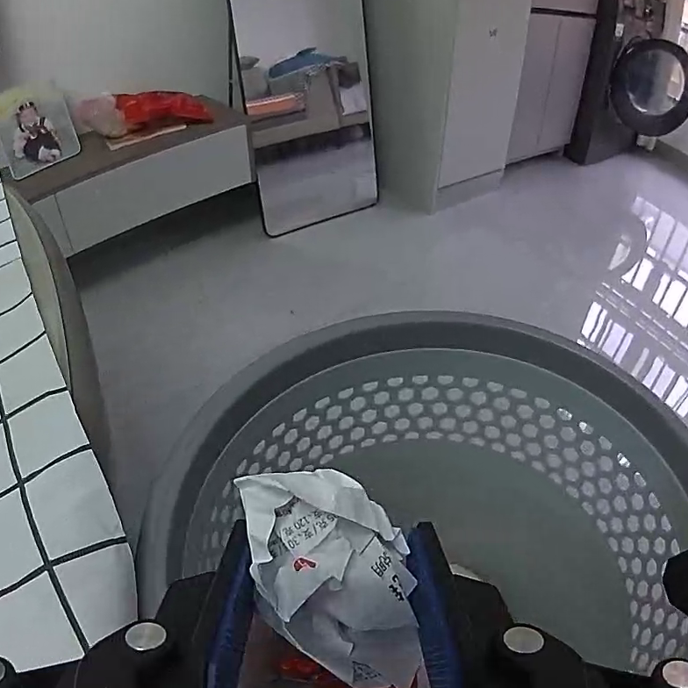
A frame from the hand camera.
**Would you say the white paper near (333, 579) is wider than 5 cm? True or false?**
False.

